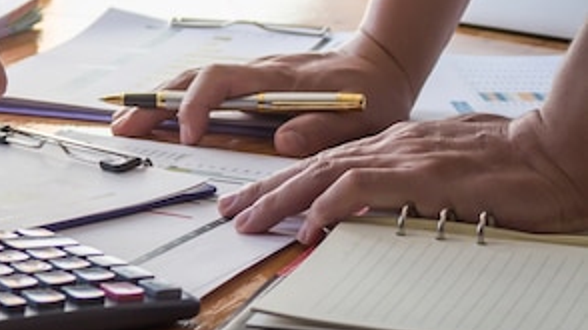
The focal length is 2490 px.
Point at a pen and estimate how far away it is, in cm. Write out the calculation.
Pixel: (249, 101)
Edge pixels: (103, 99), (365, 103)
Span in the image = √((365 - 103)² + (103 - 99)²) = 262 px
True span ≈ 12.7 cm
Distance from the camera = focal length · true span / span in the image = 2490 · 12.7 / 262 = 120.7 cm
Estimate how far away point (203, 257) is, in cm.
102.5
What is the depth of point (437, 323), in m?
0.94
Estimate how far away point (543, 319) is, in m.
0.94
